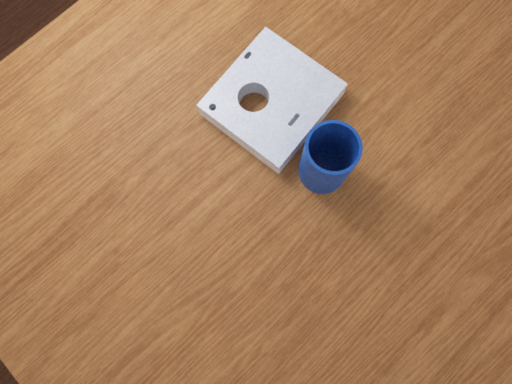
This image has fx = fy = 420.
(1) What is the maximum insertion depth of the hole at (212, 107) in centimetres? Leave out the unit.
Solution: 1.7
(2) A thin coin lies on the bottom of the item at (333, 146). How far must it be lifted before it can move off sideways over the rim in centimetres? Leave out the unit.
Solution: 11.4
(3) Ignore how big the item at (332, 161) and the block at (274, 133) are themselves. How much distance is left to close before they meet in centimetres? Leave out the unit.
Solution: 1.4
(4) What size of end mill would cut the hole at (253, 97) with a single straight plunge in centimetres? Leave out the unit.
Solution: 5.0
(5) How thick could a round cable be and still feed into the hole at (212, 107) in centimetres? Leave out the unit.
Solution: 1.1
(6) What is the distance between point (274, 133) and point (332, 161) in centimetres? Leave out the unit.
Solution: 10.3
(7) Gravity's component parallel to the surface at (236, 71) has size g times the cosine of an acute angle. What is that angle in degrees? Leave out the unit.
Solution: 90
